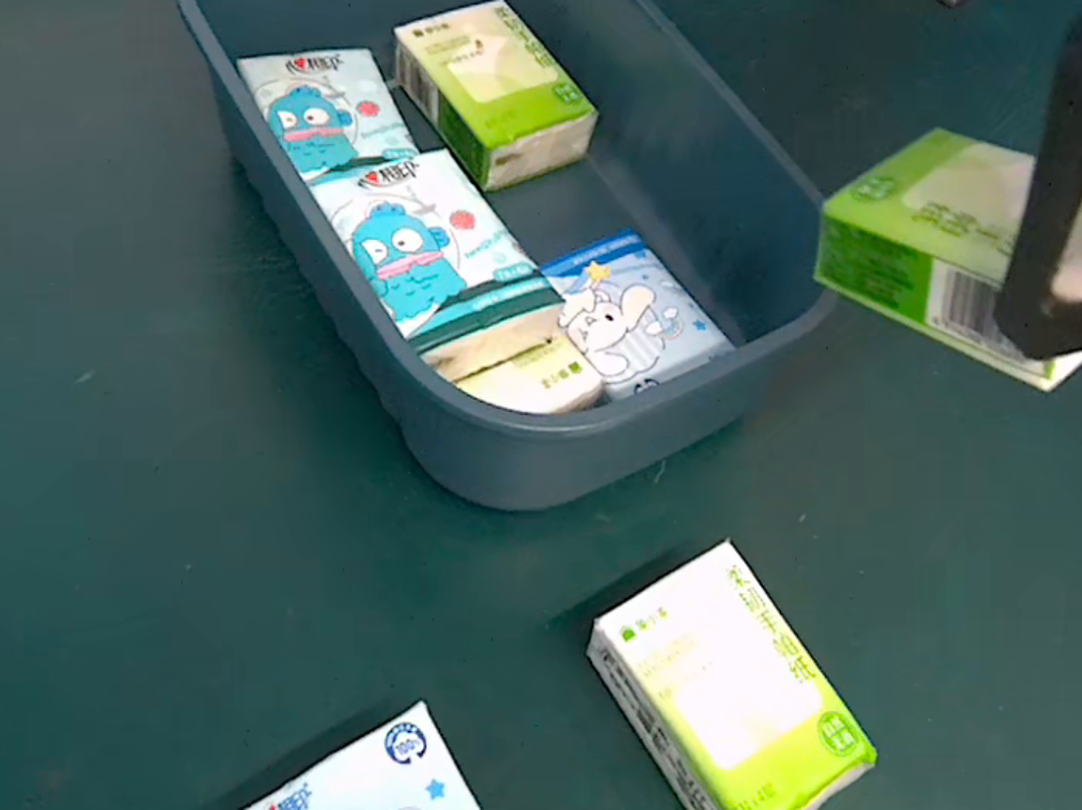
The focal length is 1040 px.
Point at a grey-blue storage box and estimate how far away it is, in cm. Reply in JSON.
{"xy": [582, 466], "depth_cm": 31.4}
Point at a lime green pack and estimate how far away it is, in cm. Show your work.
Location: (493, 89)
Endpoints: (431, 15), (555, 170)
Size in the image = sqrt((555 - 431)**2 + (170 - 15)**2) = 198 px
True size ~ 7.7 cm
Distance = focal length * true size / size in the image = 1040 * 7.7 / 198 = 40.4 cm
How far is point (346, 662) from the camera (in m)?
0.298
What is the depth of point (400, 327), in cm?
31.4
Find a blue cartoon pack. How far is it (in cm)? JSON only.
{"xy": [419, 237], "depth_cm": 33.2}
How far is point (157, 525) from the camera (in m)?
0.309
